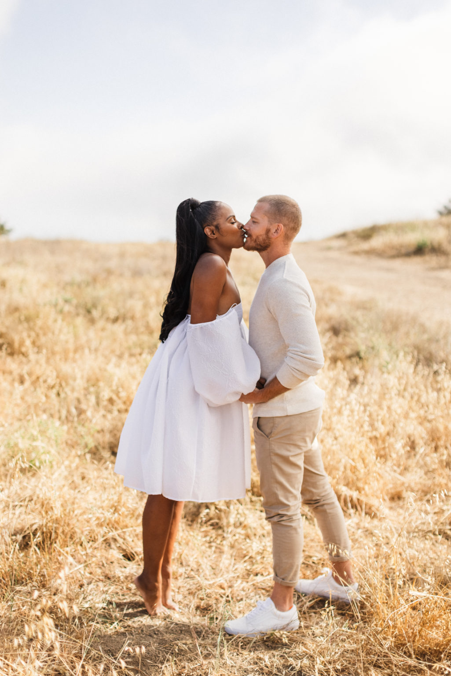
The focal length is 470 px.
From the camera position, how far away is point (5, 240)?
1964 cm

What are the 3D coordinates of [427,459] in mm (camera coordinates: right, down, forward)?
(1536, 922, 3570)

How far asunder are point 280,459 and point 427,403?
2.56 meters

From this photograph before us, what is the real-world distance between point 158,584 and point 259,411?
106cm

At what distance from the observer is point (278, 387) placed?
2115mm

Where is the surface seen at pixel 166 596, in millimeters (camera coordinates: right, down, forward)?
(-317, 1386, 2521)

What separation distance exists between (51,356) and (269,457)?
12.8ft

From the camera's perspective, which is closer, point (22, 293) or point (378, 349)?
point (378, 349)

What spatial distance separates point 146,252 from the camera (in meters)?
15.7

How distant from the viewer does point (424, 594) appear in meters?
1.80

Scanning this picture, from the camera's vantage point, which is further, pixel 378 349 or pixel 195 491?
pixel 378 349

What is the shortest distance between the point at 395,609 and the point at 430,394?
243 centimetres

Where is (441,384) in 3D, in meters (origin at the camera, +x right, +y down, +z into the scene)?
(2.03, 0.44, 4.41)

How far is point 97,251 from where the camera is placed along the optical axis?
1634 centimetres

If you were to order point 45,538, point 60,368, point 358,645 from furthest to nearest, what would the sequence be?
point 60,368
point 45,538
point 358,645

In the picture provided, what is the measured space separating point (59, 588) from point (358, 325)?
207 inches

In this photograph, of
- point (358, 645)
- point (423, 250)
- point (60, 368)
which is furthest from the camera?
point (423, 250)

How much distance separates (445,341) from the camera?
5762 millimetres

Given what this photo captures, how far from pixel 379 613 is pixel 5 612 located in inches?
68.1

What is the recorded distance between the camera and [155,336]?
6395mm

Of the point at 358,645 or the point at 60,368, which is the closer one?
the point at 358,645

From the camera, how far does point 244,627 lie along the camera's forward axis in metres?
2.26

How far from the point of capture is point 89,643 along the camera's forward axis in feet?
7.02
